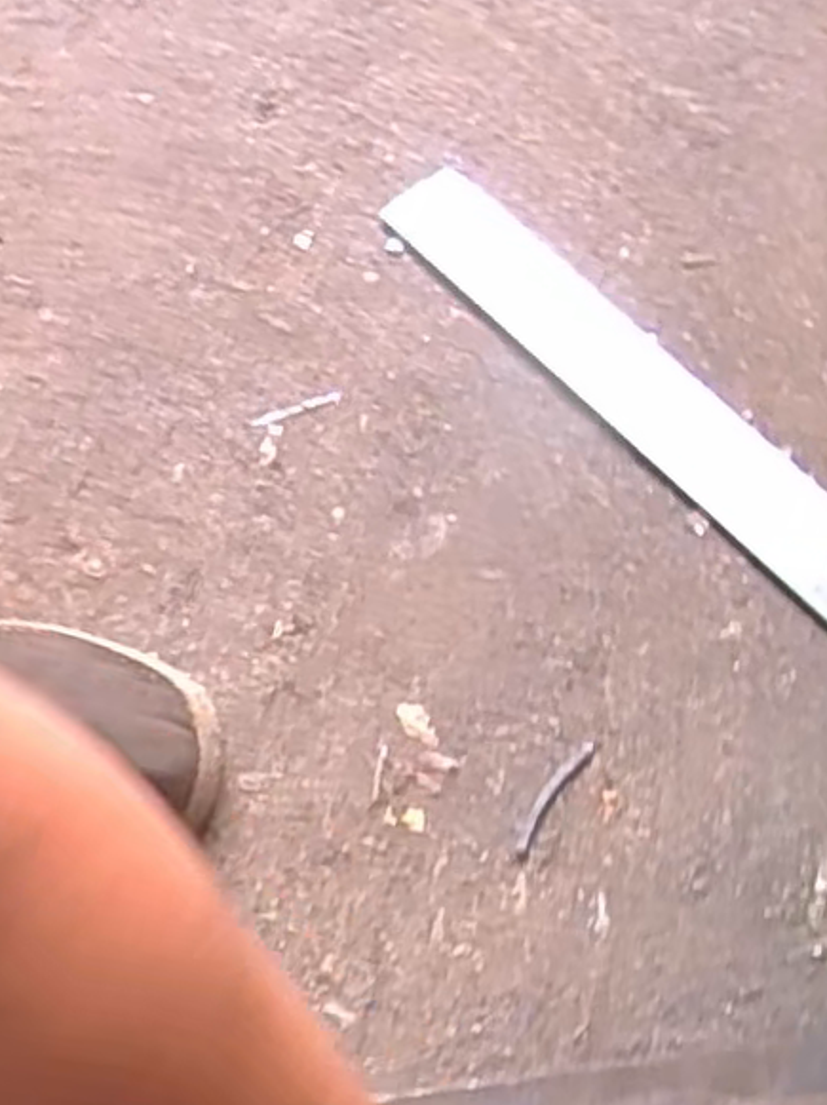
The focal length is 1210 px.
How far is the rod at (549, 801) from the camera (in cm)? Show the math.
Endpoints: (591, 741), (513, 860)
Real span ≈ 5.9 cm
Span in pixels = √((591 - 513)² + (860 - 741)²) = 142 px
Depth = focal length · real span / span in pixels = 1210 · 5.9 / 142 = 50.3 cm
